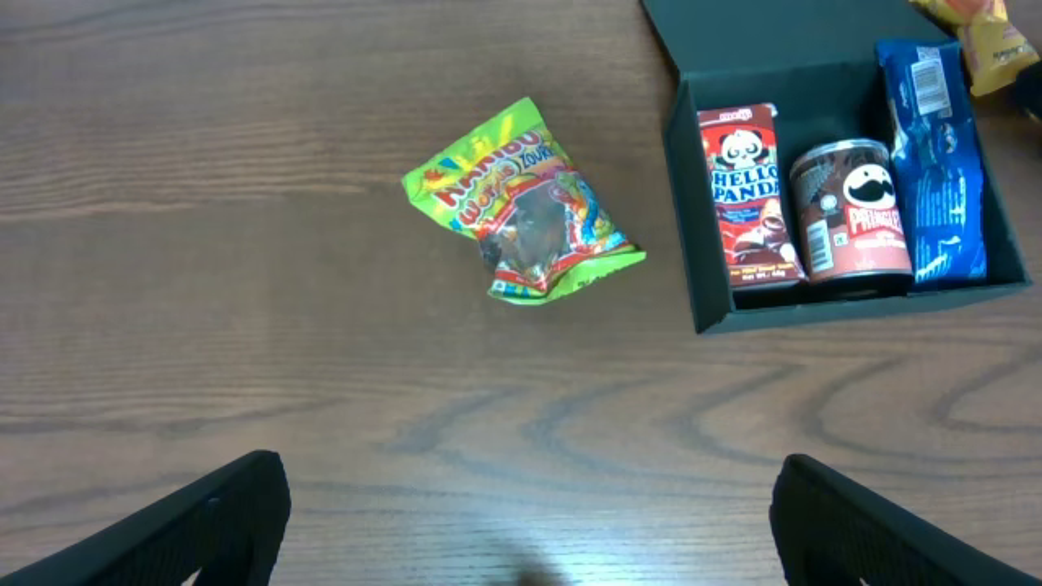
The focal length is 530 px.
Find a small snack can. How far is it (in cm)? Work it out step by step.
Pixel: (855, 246)
Edges: (834, 144), (862, 286)
Size in the image = sqrt((862 - 834)^2 + (286 - 144)^2) = 145 px
True size: about 10.6 cm
Depth = focal length * true size / size in the image = 530 * 10.6 / 145 = 38.7 cm
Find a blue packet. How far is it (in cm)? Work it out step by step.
Pixel: (935, 153)
Edges: (917, 43), (957, 283)
Size in the image = sqrt((957 - 917)^2 + (283 - 43)^2) = 243 px
True size: about 17.6 cm
Depth = focal length * true size / size in the image = 530 * 17.6 / 243 = 38.4 cm
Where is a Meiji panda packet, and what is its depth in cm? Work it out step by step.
Pixel: (739, 140)
Edges: (734, 108), (768, 287)
Size in the image = sqrt((768 - 734)^2 + (287 - 108)^2) = 182 px
True size: about 14.1 cm
Depth = focal length * true size / size in the image = 530 * 14.1 / 182 = 41.1 cm
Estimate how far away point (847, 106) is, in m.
0.441
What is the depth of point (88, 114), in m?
0.509
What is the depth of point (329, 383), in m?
0.432
